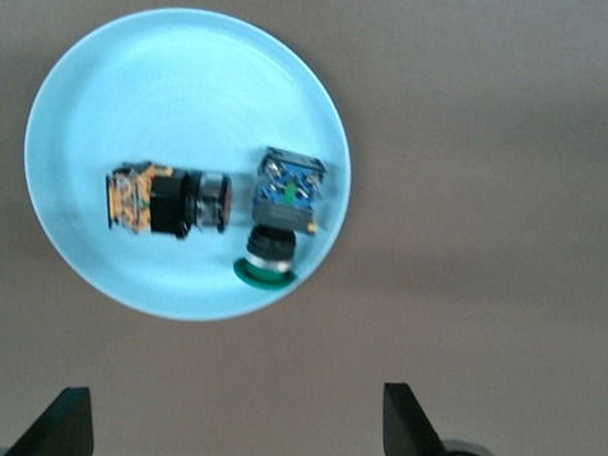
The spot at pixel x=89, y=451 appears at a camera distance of 14.8 cm.
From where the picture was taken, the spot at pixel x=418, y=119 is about 29.2 cm away.
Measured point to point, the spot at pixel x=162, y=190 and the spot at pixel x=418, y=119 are 15.3 cm apart.
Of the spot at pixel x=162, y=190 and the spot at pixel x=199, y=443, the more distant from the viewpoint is the spot at pixel x=199, y=443.
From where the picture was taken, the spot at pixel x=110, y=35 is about 24.7 cm away.
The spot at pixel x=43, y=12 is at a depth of 25.5 cm.
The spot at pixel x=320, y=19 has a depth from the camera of 26.7 cm.
